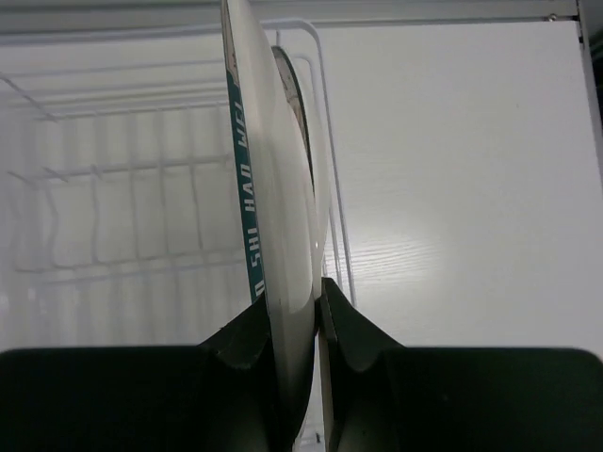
What's the camera depth reading for the point at 433,314?
A: 40.9 cm
B: 89.2 cm
C: 194.7 cm
A

Work out how far the point at 213,308 is from the camera's viewpoint.
A: 77.3 cm
B: 38.6 cm
B

Compared with the point at 110,323, is the point at 483,144 farther from the camera?
A: No
B: Yes
B

Could you tell me how far apart the point at 391,230 and the point at 483,144 really are?
A: 39.8 cm
B: 24.8 cm
C: 15.5 cm
C

For this image, determine the depth of the point at 220,110.
A: 40.7 cm
B: 63.6 cm
A

